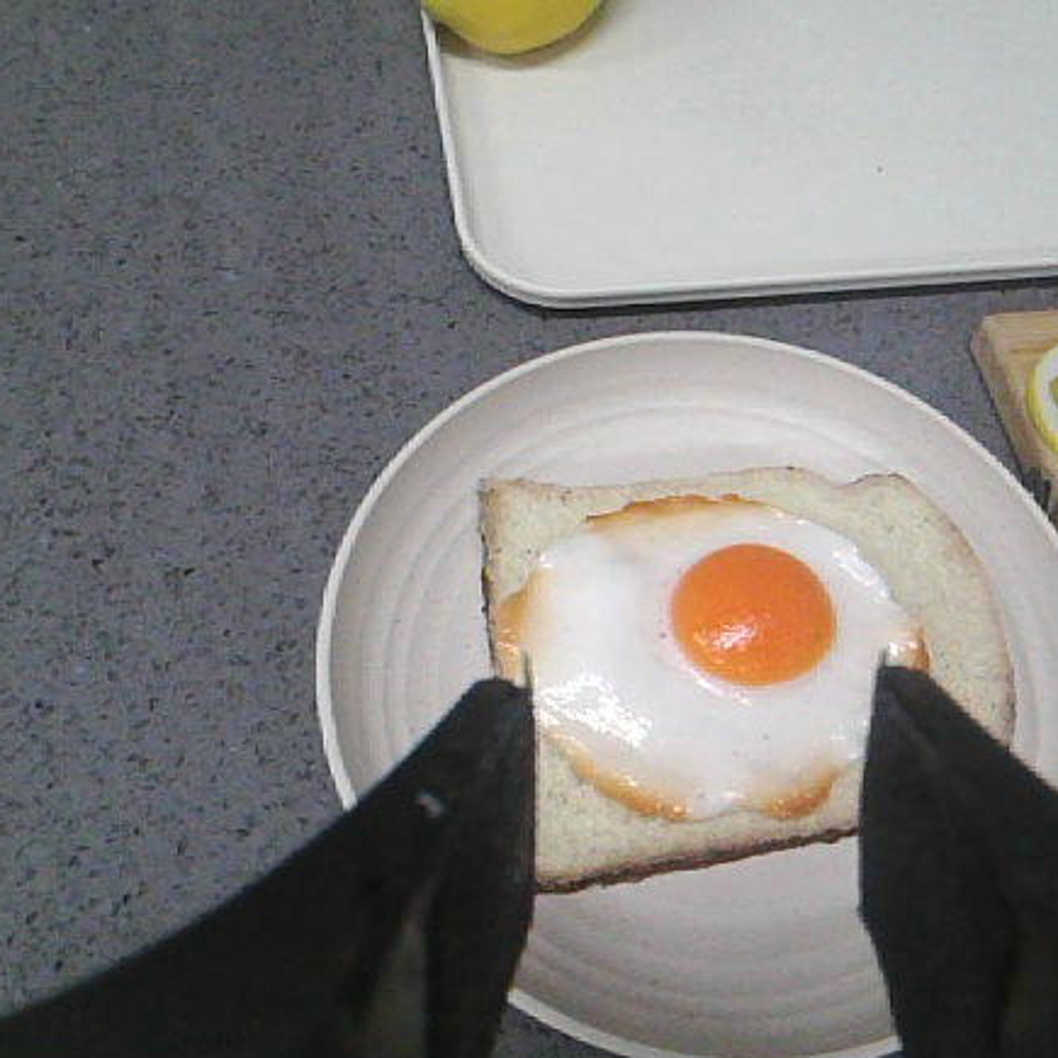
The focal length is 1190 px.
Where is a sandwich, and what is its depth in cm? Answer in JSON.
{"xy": [733, 662], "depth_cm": 29.3}
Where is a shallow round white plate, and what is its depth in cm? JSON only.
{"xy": [402, 670], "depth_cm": 30.0}
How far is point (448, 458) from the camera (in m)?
0.32
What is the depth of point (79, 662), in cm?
29.5
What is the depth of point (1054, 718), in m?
0.31
